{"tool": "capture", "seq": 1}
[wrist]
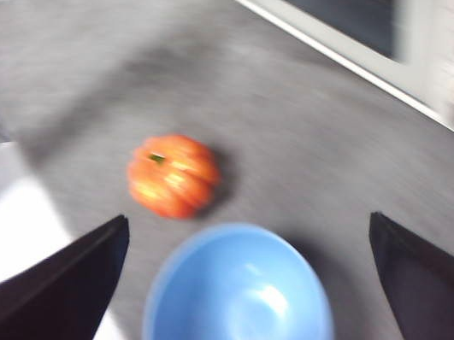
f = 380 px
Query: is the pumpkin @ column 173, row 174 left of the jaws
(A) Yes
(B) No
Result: A
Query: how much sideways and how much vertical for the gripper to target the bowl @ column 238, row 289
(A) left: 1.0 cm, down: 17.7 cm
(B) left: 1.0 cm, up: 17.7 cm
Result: A
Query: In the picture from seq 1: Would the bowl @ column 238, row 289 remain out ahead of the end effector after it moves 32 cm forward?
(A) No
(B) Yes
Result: A
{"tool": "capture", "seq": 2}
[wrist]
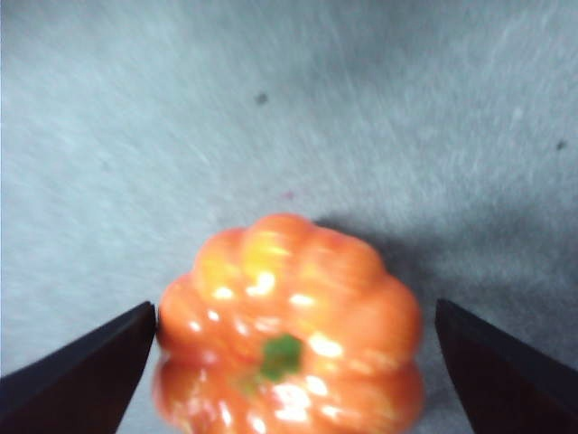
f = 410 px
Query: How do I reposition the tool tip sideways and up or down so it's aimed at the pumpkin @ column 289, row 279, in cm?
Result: left: 0.3 cm, up: 1.8 cm
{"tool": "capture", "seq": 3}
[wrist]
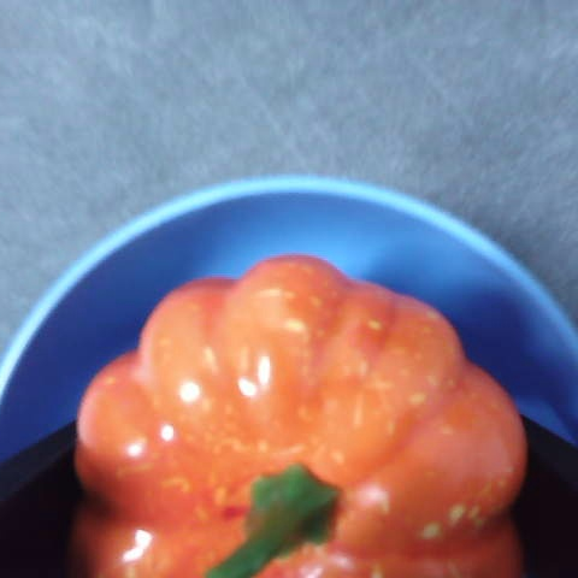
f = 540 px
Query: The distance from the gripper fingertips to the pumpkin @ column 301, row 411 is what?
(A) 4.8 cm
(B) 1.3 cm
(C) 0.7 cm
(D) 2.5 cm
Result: A
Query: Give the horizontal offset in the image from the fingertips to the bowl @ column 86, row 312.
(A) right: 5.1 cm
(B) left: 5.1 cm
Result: B
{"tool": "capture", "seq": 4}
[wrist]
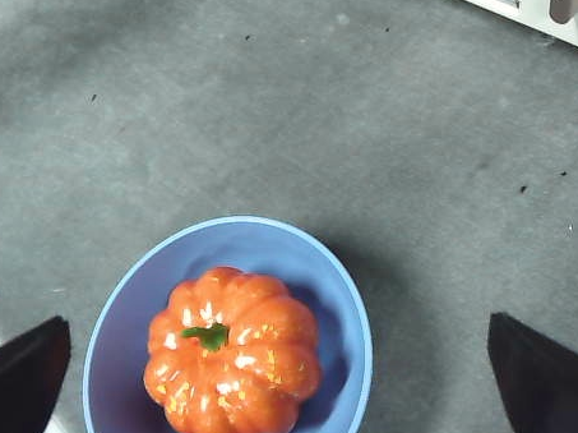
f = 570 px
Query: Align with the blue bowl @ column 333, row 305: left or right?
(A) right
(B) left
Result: A
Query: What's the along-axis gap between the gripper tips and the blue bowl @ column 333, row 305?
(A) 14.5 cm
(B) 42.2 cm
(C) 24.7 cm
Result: A
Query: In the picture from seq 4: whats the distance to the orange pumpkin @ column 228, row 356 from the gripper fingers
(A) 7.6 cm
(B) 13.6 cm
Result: B
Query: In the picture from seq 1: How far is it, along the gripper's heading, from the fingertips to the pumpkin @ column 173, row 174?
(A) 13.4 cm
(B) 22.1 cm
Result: B
